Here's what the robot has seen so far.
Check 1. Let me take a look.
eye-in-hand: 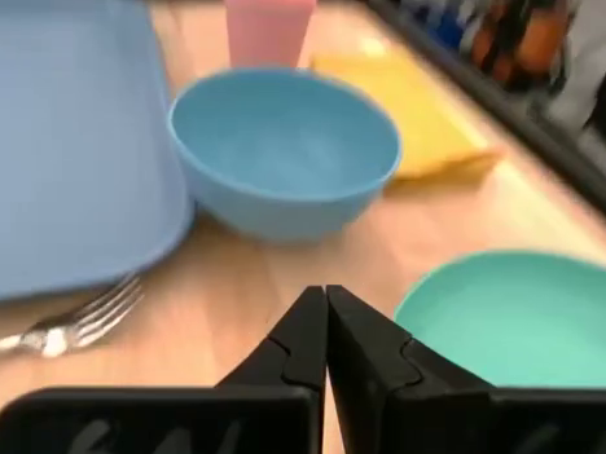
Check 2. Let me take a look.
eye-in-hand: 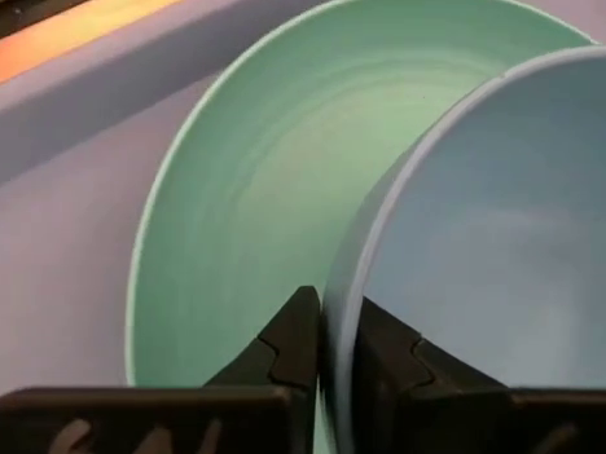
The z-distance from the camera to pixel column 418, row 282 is 5 inches.
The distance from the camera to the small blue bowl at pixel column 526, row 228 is 5 inches.
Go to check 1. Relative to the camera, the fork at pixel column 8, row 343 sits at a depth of 8 inches.
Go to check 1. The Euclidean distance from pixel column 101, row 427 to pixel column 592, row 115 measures 114 inches.
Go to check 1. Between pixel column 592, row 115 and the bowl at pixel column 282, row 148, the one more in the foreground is the bowl at pixel column 282, row 148.
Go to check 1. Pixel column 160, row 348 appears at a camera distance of 9 inches.
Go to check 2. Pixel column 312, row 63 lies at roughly 6 inches from the camera.
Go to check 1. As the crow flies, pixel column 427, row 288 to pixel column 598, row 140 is 99 inches.
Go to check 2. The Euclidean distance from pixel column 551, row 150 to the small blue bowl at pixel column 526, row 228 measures 1 inch.
